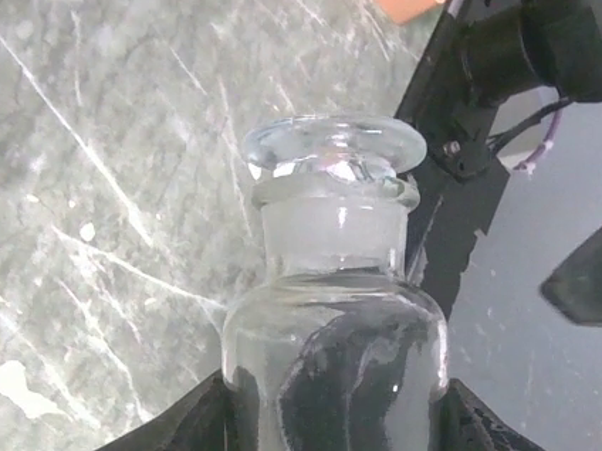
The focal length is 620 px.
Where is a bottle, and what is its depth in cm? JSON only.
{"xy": [334, 331], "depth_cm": 10.7}
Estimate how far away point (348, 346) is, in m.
0.107
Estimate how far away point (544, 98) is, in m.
0.533
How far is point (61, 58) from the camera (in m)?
0.299
